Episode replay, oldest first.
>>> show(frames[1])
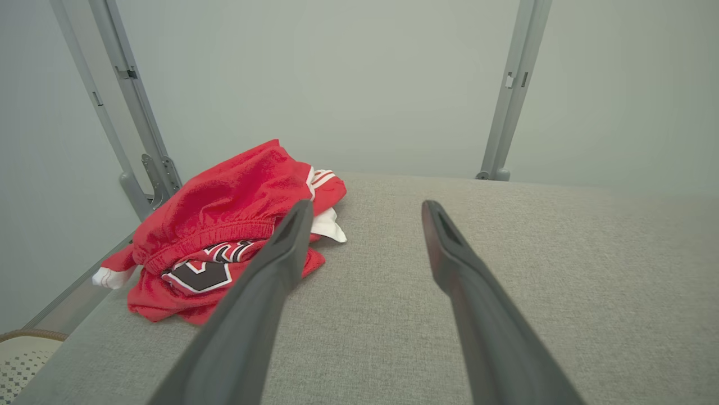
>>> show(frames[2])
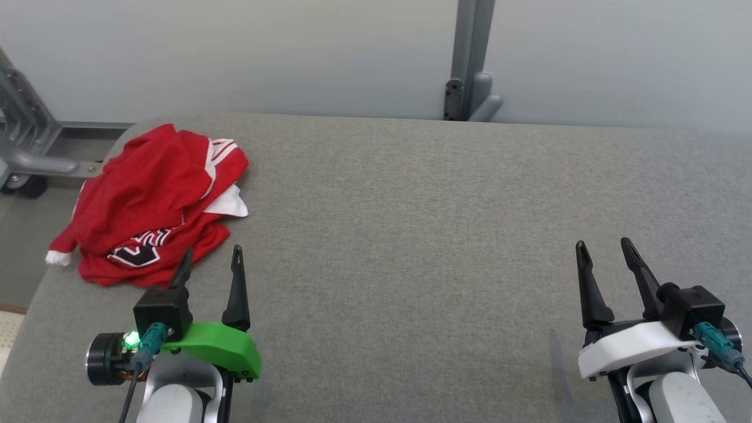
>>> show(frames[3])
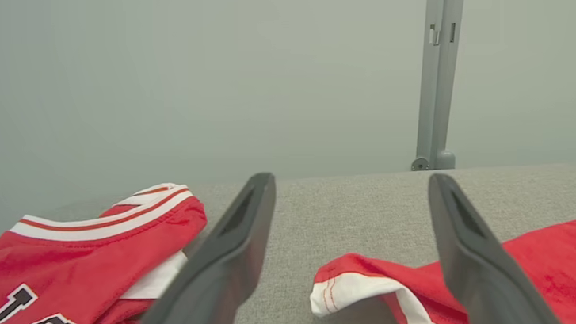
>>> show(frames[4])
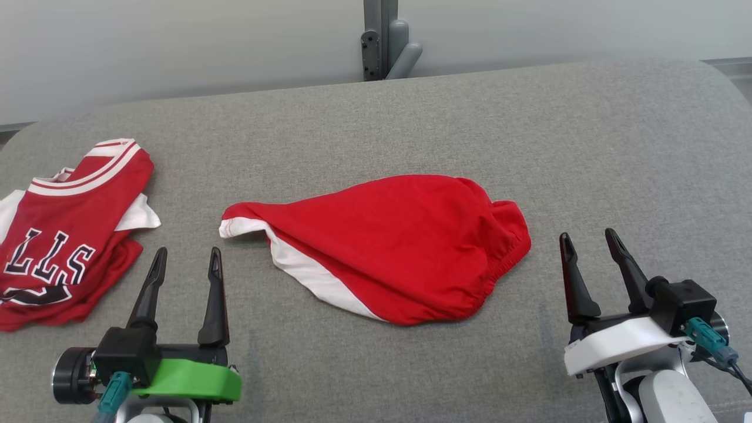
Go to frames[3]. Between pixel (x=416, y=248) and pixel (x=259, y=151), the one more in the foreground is pixel (x=416, y=248).
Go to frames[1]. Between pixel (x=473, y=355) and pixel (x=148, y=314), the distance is 290 mm.
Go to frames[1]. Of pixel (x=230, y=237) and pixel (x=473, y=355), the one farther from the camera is pixel (x=230, y=237).
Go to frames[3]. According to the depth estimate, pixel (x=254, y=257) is 87 mm from the camera.
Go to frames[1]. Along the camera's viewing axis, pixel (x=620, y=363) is 209 mm out.
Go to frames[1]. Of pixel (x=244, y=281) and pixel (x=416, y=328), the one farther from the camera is pixel (x=416, y=328).
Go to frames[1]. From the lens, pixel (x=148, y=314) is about 240 mm away.
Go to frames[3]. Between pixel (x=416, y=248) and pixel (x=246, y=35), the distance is 496 mm.
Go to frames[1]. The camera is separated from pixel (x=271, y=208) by 269 mm.
